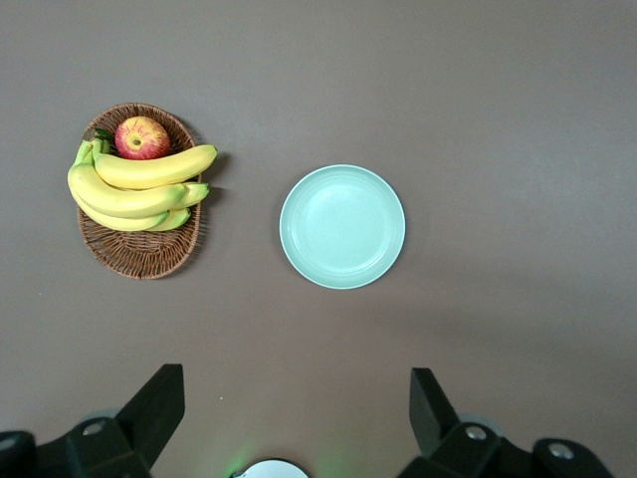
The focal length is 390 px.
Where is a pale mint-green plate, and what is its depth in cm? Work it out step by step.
Location: (342, 227)
Edges: (279, 227), (405, 227)
Size in the image = 405 − 279 = 126 px
Real size ≈ 20.0 cm
Depth = focal length × real size / size in the image = 390 × 20.0 / 126 = 61.9 cm
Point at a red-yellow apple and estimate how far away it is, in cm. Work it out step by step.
Location: (140, 137)
Edges: (142, 117), (142, 159)
Size in the image = 159 − 117 = 42 px
Real size ≈ 6.2 cm
Depth = focal length × real size / size in the image = 390 × 6.2 / 42 = 57.6 cm
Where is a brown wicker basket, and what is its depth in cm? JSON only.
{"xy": [138, 254], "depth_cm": 65.4}
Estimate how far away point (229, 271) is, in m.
0.66
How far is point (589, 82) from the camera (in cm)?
58.2
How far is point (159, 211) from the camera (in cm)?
56.0
